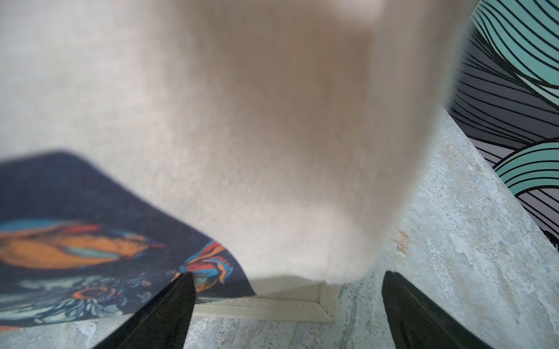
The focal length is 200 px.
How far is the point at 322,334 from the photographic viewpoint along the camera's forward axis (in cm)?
13.9

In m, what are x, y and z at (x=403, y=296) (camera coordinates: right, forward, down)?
(0.050, 0.083, 0.049)

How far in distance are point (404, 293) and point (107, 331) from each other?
0.606 ft

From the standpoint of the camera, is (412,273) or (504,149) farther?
(504,149)

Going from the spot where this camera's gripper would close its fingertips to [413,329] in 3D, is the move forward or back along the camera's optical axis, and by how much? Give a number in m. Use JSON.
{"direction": "back", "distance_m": 0.017}

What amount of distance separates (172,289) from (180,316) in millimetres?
17

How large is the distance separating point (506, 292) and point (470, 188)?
104mm

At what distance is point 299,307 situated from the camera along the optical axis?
5.79 inches

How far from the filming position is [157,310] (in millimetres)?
74

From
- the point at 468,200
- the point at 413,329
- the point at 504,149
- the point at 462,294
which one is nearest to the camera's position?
the point at 413,329

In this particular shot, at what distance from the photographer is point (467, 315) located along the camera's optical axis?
6.01 inches

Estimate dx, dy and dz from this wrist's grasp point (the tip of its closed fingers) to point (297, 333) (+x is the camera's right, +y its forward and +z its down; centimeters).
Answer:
(0.8, 4.3, 5.5)

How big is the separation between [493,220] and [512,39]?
0.253 meters

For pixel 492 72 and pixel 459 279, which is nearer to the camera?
pixel 459 279

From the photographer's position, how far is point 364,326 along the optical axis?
0.143m

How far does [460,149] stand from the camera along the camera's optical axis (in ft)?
0.863

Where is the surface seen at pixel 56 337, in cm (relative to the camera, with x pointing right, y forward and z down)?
(-15.2, 13.0, 10.2)

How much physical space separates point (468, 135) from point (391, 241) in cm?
28.3

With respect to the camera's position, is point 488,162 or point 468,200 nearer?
point 468,200

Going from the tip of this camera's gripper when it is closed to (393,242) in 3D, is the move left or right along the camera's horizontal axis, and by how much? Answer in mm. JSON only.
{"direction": "right", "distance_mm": 101}

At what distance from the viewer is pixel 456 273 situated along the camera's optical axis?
17.1cm

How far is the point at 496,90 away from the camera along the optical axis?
0.955 feet

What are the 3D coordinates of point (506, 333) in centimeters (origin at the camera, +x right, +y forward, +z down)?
(16.7, 14.7, 11.3)

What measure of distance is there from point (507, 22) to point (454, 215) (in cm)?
28.8

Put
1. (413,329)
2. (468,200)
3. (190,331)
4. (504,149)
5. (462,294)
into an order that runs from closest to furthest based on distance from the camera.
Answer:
(413,329), (190,331), (462,294), (468,200), (504,149)

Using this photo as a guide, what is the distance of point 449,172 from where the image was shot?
0.238 meters

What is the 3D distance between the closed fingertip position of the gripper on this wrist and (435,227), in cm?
17.9
